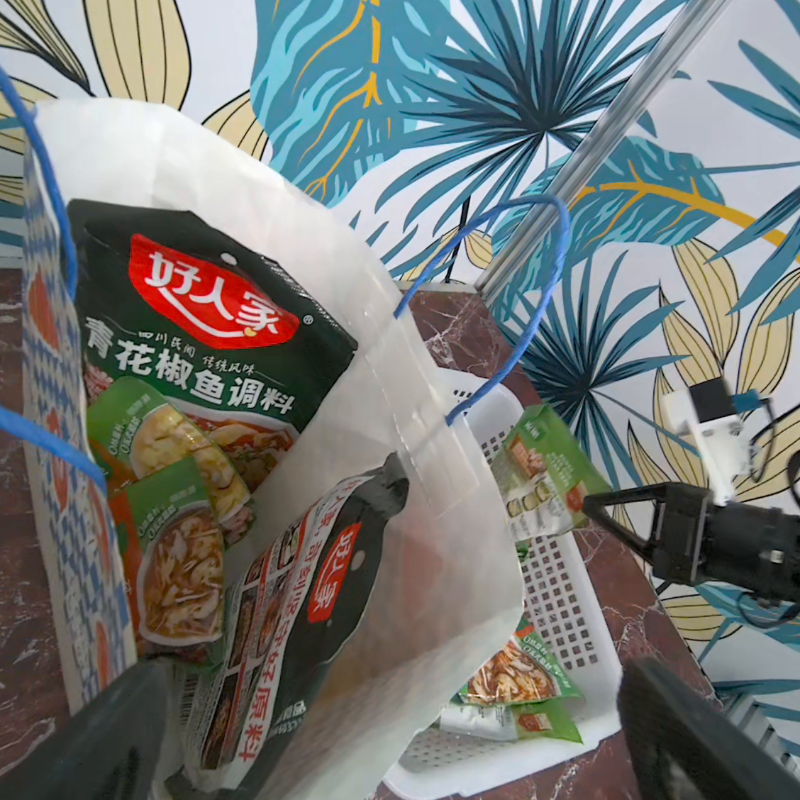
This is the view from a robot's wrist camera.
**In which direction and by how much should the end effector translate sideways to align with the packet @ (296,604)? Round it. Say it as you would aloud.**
Left by five centimetres

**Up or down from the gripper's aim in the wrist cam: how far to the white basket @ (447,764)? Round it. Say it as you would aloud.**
Down by twenty-seven centimetres

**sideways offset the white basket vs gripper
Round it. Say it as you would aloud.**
Right by four centimetres

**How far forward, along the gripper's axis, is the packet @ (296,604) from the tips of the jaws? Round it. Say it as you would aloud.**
Eleven centimetres

